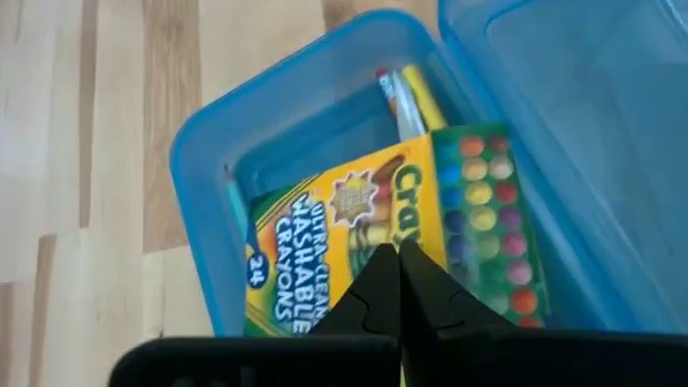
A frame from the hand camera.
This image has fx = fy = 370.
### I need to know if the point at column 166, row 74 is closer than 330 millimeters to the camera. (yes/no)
Yes.

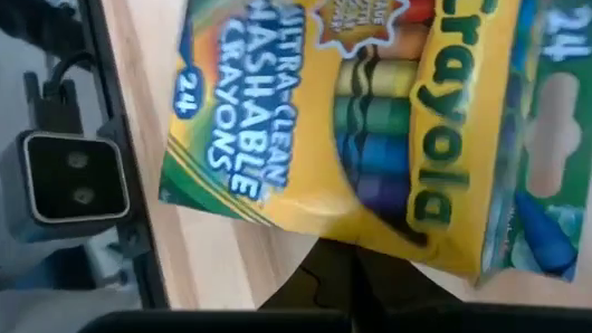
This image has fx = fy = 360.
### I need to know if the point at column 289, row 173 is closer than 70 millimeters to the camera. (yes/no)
No.

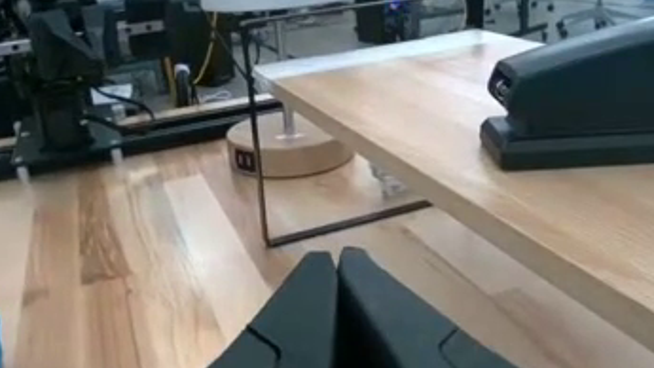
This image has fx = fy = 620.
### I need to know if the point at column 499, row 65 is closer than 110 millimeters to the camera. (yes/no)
No.

